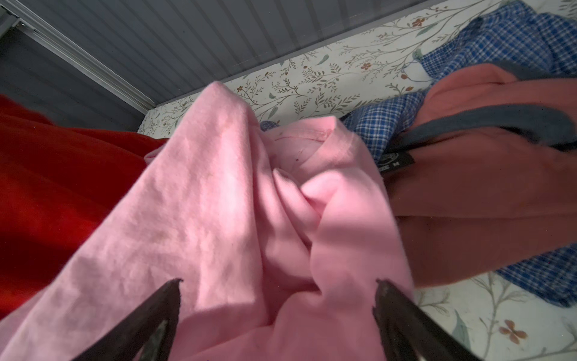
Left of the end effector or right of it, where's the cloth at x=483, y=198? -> right
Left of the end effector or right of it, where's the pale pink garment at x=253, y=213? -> left
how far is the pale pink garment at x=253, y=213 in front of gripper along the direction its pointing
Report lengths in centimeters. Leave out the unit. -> 3.6
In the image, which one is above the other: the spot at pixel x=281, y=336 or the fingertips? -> the fingertips
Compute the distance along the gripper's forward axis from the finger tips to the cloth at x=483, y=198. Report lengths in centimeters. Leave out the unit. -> 5.8
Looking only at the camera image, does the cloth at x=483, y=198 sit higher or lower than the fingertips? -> higher
